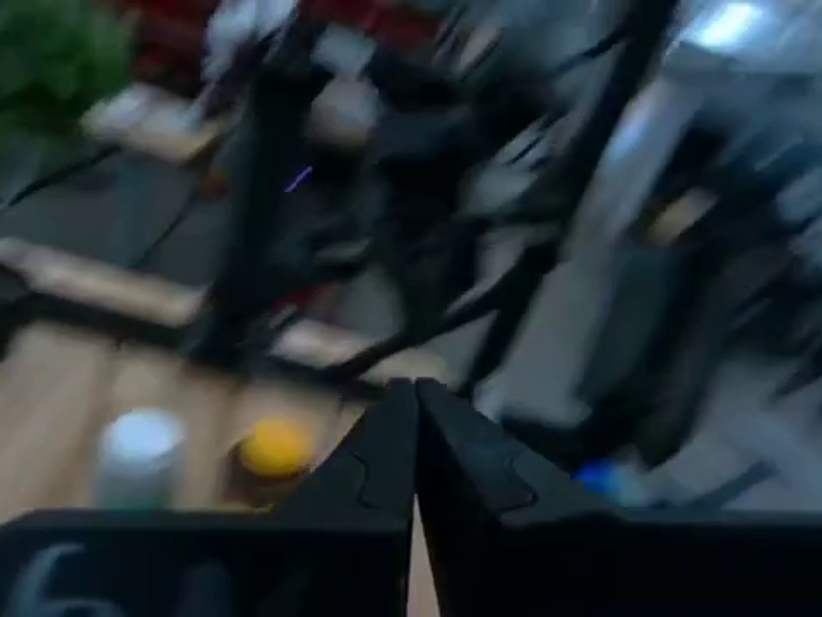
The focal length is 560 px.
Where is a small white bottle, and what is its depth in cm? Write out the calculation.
Position in the image: (142, 443)
Edge pixels: (98, 454), (178, 463)
Apparent size = √((178 - 98)² + (463 - 454)²) = 81 px
Real size ≈ 6.0 cm
Depth = focal length × real size / apparent size = 560 × 6.0 / 81 = 41.5 cm
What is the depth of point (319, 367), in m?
0.800
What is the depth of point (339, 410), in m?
0.770
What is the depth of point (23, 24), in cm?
45.6
